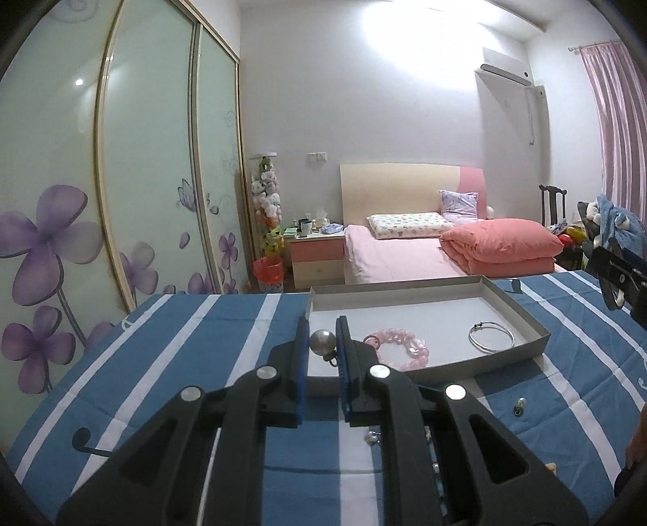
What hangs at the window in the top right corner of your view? It is a pink curtain.
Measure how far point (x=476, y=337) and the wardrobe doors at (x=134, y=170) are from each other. 122.2 cm
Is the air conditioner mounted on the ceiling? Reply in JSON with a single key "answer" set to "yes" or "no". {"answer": "no"}
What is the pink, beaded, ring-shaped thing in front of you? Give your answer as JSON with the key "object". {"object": "bracelet"}
